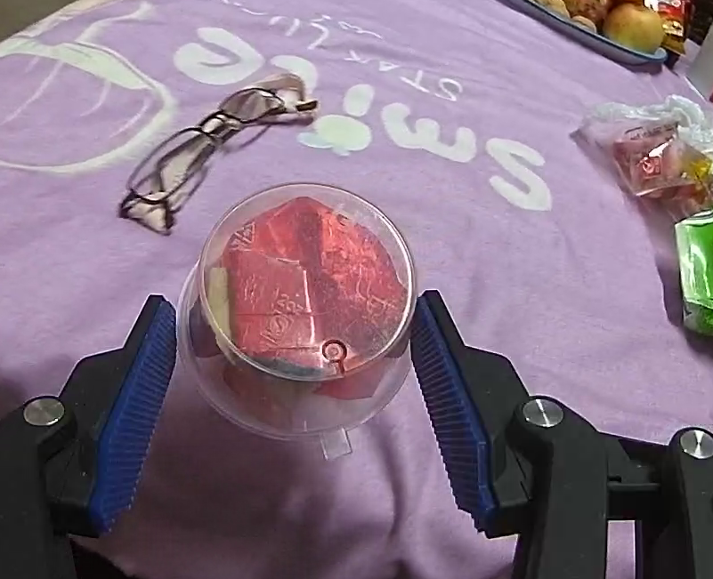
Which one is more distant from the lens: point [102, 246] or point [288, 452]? Point [102, 246].
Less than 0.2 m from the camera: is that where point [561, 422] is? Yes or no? Yes.
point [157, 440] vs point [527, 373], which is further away Point [527, 373].
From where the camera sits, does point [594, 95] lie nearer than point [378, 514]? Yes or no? No.
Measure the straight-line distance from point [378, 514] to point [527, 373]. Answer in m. 0.093 m.
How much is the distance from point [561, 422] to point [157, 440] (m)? 0.112 m.
